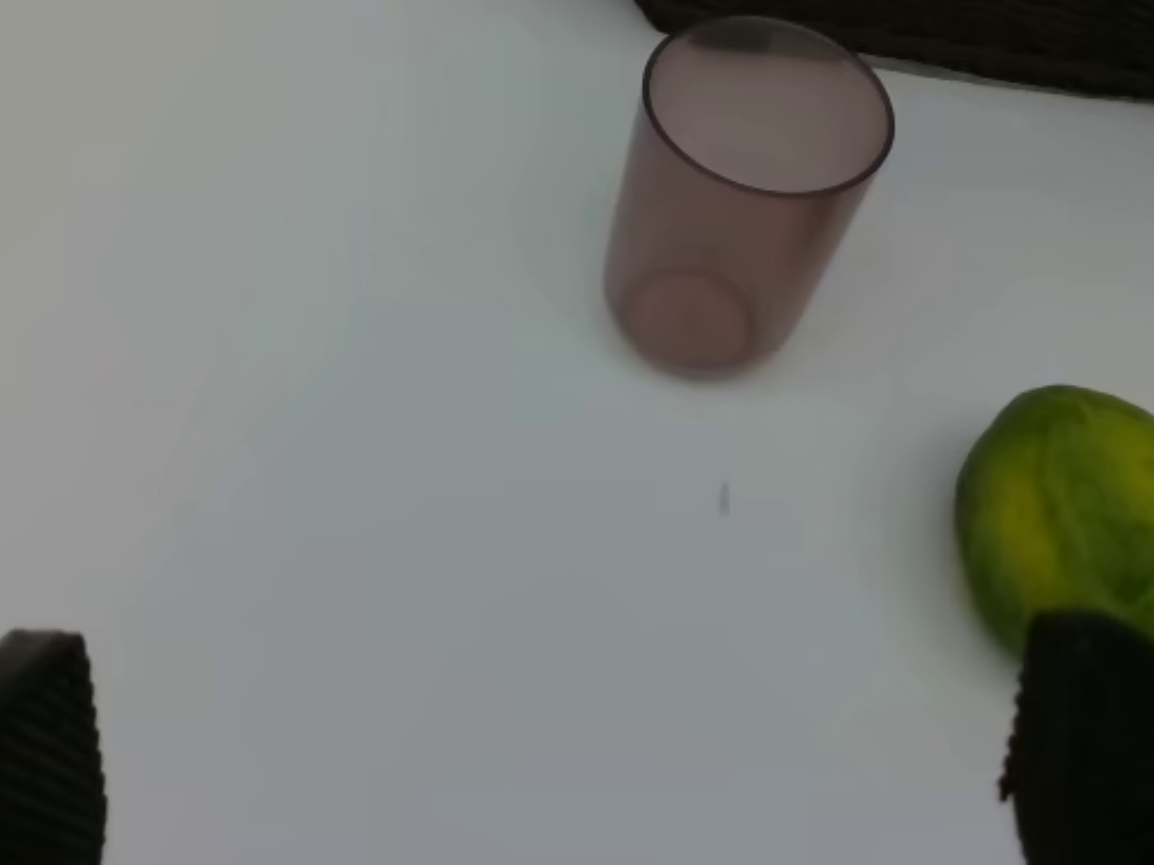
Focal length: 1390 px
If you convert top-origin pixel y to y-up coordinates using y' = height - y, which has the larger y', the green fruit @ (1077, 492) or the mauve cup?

The mauve cup.

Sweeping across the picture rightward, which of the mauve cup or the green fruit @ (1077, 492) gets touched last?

The green fruit.

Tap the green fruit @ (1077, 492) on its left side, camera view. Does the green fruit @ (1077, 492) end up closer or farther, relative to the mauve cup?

Farther.

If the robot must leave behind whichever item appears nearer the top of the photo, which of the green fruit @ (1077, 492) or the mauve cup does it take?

The green fruit.

